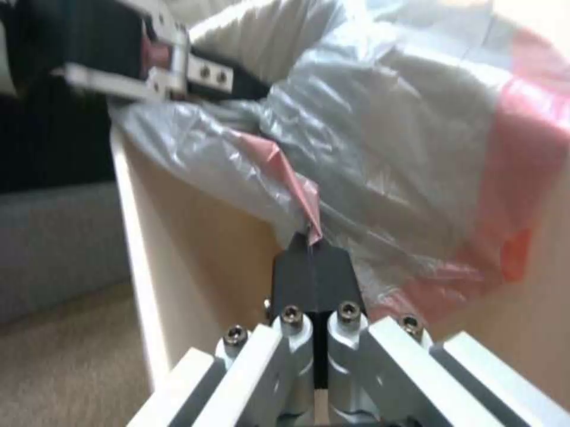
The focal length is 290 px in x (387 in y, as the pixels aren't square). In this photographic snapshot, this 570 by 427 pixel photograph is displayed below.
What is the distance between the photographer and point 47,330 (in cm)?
50.0

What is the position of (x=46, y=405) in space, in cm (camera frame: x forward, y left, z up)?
(43.2, 35.9, -21.6)

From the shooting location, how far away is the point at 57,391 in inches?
17.57

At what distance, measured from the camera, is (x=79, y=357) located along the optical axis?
48.1 centimetres

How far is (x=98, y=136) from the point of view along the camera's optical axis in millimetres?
434

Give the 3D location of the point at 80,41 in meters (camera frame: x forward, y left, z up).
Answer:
(0.123, 0.088, 0.056)

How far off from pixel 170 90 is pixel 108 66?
30 mm

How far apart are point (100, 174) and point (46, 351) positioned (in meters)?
0.246

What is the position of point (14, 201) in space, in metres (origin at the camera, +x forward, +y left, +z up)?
(0.417, 0.393, 0.014)

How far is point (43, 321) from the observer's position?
1.669ft

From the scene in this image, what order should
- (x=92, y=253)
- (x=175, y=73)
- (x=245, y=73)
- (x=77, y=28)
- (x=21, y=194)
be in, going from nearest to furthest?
(x=77, y=28), (x=175, y=73), (x=245, y=73), (x=21, y=194), (x=92, y=253)

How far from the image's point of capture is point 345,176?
0.481ft

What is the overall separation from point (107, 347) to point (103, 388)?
0.188ft

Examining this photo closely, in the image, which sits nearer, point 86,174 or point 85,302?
point 86,174

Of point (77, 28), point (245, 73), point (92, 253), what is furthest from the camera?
point (92, 253)

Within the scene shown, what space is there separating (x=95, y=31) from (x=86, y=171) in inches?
15.43

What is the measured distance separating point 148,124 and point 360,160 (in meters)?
0.104

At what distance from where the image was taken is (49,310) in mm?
522

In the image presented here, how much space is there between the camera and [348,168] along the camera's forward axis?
146 mm

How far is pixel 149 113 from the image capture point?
0.453ft

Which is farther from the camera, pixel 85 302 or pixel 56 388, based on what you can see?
pixel 85 302

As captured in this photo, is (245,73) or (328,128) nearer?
(328,128)

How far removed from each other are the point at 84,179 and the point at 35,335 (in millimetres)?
233
